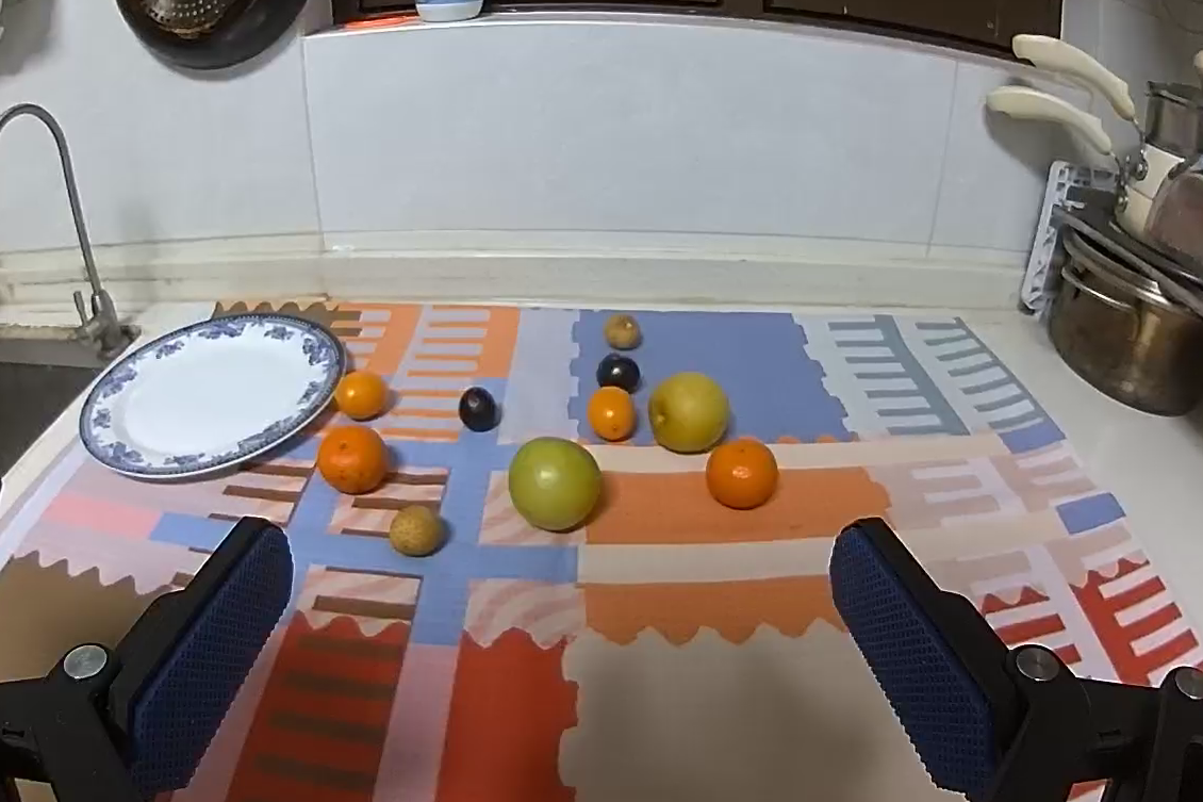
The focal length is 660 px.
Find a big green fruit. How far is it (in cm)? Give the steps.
Location: (554, 475)
Opposite edges: (509, 484), (602, 484)
Apparent size = 602 - 509 = 93 px
True size ≈ 4.8 cm
Distance from the camera = focal length * true size / apparent size = 660 * 4.8 / 93 = 34.1 cm
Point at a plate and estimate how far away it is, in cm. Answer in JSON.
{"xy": [206, 398], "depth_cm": 44.3}
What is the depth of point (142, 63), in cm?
50.2
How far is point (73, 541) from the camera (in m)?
0.304
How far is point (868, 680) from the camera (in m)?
0.243
